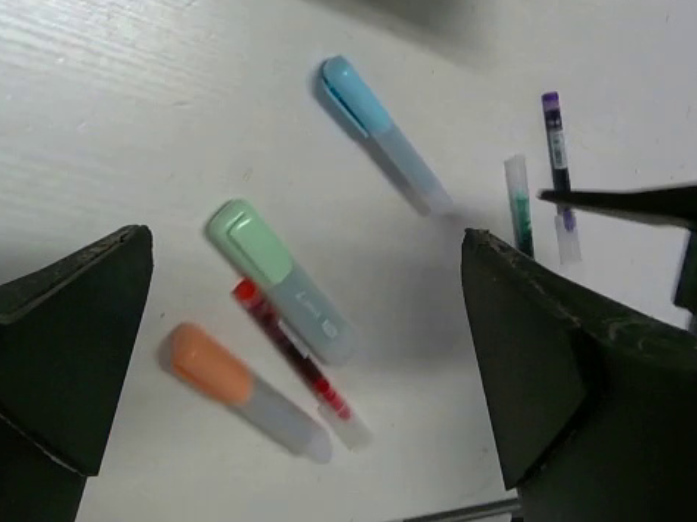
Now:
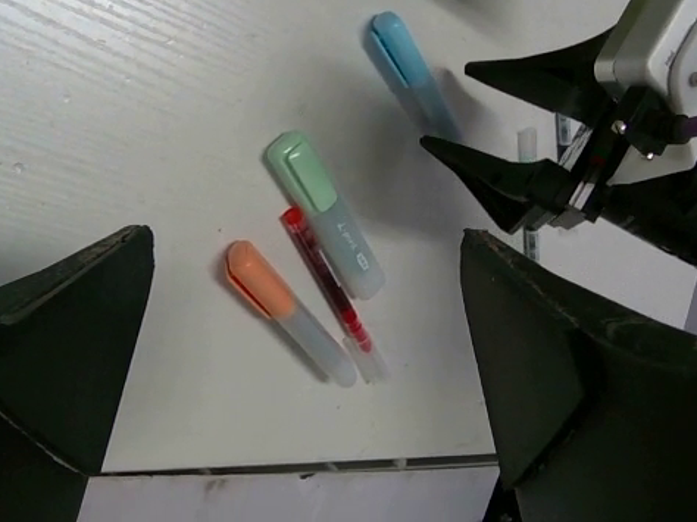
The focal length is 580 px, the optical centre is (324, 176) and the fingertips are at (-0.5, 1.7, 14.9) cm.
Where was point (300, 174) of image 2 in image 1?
[248, 246]
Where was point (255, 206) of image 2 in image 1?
[200, 284]
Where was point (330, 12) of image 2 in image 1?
[270, 65]
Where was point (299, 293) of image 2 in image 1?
[261, 370]
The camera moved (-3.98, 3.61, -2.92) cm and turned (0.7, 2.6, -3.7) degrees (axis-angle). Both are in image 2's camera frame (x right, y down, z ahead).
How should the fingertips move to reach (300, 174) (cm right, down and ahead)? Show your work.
Same point in image 1: (248, 246)
Lens distortion: small
Corrected for the turn = (248, 246) rotated by (-0.7, -2.6, 3.7) degrees = (216, 248)
Disparity in x = 216 - 300 = -84 px
Pixels from centre = 216 - 324 = -108 px
Depth = (focal length * move right - pixels from centre * move ahead) / disparity = (580 * (-3.98) - (-108) * (-2.92)) / (-84) = (-2308.4 - 315.36) / (-84) = -2623.76 / (-84) = 31.2 cm
Right of the camera = (x - centre x) * depth / focal length = (300 - 324) * 31.2 / 580 = -1.3 cm
Down from the camera = (y - centre y) * depth / focal length = (174 - 176) * 31.2 / 580 = -0.1 cm
Offset = (right, down, depth) - fingertips = (-1.3, -0.1, 31.2) - (-0.5, 1.7, 14.9) = (-0.8, -1.8, 16.3) cm
Between the fingers? no
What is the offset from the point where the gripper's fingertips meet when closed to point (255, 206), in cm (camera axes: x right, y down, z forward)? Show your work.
Same point in image 1: (200, 284)
Lens distortion: small
Corrected for the turn = (200, 284) rotated by (-0.7, -2.6, 3.7) degrees = (165, 283)
Disparity in x = 165 - 255 = -90 px
Pixels from centre = 165 - 324 = -159 px
Depth = (focal length * move right - pixels from centre * move ahead) / disparity = (580 * (-3.98) - (-159) * (-2.92)) / (-90) = (-2308.4 - 464.28) / (-90) = -2772.68 / (-90) = 30.8 cm
Right of the camera = (x - centre x) * depth / focal length = (255 - 324) * 30.8 / 580 = -3.7 cm
Down from the camera = (y - centre y) * depth / focal length = (206 - 176) * 30.8 / 580 = 1.6 cm
Offset = (right, down, depth) - fingertips = (-3.7, 1.6, 30.8) - (-0.5, 1.7, 14.9) = (-3.2, -0.1, 15.9) cm
Between the fingers? no
